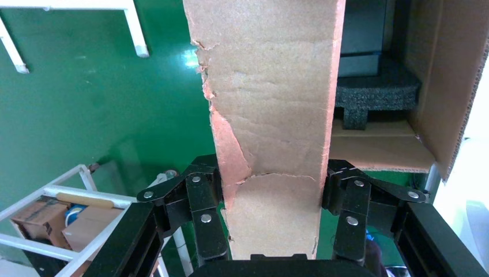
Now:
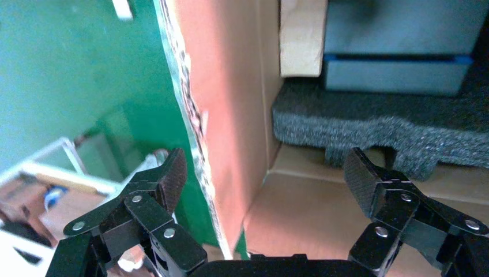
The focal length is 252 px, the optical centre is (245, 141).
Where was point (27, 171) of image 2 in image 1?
[49, 193]
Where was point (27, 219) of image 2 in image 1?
[48, 235]
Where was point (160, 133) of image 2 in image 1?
[169, 154]
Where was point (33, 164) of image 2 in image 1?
[54, 187]
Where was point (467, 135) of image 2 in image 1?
[377, 90]
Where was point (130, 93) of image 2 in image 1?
[144, 119]
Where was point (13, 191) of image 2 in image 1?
[36, 211]
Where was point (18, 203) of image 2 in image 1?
[41, 221]
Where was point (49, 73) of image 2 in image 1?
[71, 107]
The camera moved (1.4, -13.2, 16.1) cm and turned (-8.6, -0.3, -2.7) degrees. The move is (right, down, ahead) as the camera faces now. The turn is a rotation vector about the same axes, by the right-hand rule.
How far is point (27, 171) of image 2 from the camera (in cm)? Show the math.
Same point in image 1: (49, 193)
Lens distortion: small
Without the rotation = (49, 193) rotated by (8.6, 0.3, 2.7) degrees = (53, 145)
Shift in x = 53 - 27 = 26 px
Pixels from centre = 53 - 245 = -192 px
Depth = (focal length * move right - pixels from centre * move ahead) / shift = (252 * 1.4 - (-192) * 16.1) / 26 = (352.8 - (-3091.2)) / 26 = 3444 / 26 = 132.5 cm
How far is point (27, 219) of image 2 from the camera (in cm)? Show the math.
Same point in image 1: (48, 235)
Lens distortion: small
Without the rotation = (48, 235) rotated by (8.6, 0.3, 2.7) degrees = (55, 185)
Shift in y = 185 - 219 = -34 px
Pixels from centre = 185 - 141 = 44 px
Depth = (focal length * move down - pixels from centre * move ahead) / shift = (252 * (-13.2) - 44 * 16.1) / (-34) = (-3326.4 - 708.4) / (-34) = -4034.8 / (-34) = 118.7 cm
